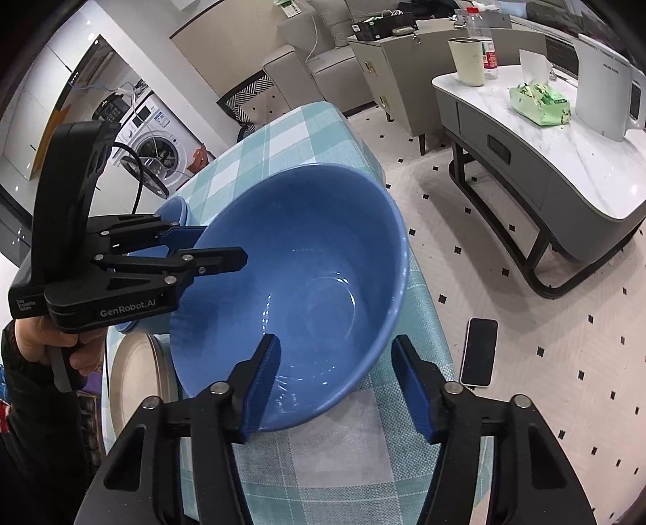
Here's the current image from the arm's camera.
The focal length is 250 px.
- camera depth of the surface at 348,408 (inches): 6.3
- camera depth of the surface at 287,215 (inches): 7.4
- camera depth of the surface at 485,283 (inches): 22.0
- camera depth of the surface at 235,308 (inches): 7.4
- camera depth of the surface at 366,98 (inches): 43.4
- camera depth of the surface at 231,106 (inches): 59.4
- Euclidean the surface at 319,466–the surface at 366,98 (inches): 59.2
